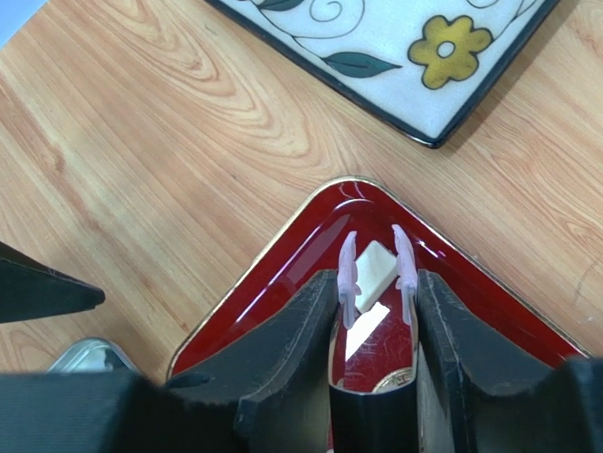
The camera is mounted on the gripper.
Given the spot at pixel column 436, row 240 and the spot at pixel column 242, row 443, return the one closer to the camera.
=> The spot at pixel column 242, row 443.
Checking: how far is the flower plate at column 398, row 14 from my camera right now, in m?
=> 0.300 m.
how far between the spot at pixel column 441, row 15 and the flower plate at column 398, row 14
Measure in m.
=> 0.026 m.
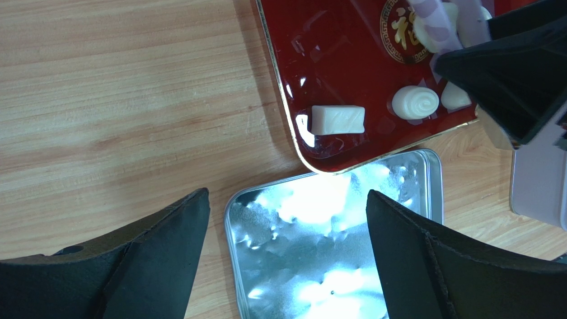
Given the spot at pixel column 450, row 46 and the silver lid at column 335, row 266, return the one closer to the camera.
=> The spot at pixel column 450, row 46.
Checking: how far is the spot at pixel column 151, row 47 from my camera right now, in m?
=> 0.174 m.
how far between the silver lid at column 335, row 266 and the spot at pixel column 144, row 105
Measure in m.
=> 0.187 m.
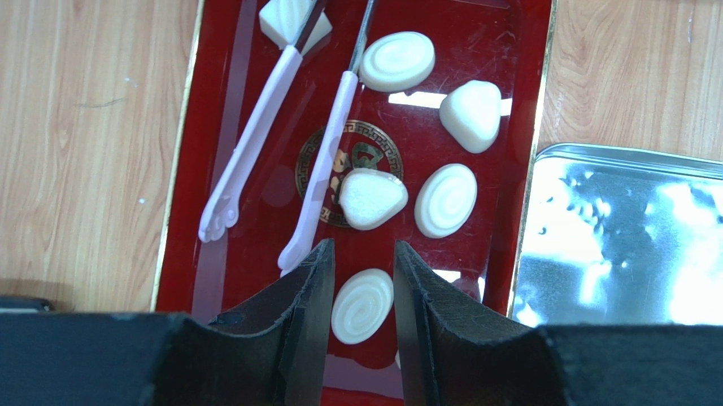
Given the spot at pixel column 212, row 283 and the spot at pixel column 286, row 314, return the one closer to the camera.
=> The spot at pixel column 286, row 314.
Checking: how far is the spiral-topped chocolate at column 362, row 304 from my camera right now, in m?
=> 0.173 m.
how far between the spiral-topped chocolate at column 362, row 304 and the spot at pixel column 212, row 283
Measure in m.
=> 0.080 m.
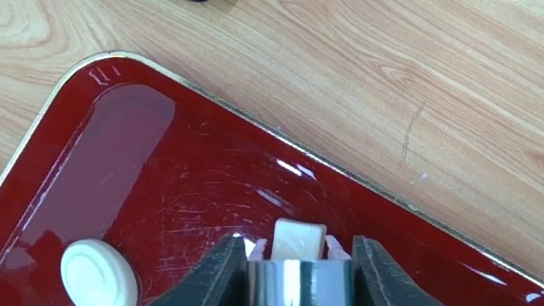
Checking: how far is the spot at pixel column 392, row 2 from my camera right now, in m?
=> 0.272 m.
how far between the spot at pixel column 415, row 18 and the red tray at column 125, row 150
Measure in m.
=> 0.140 m.
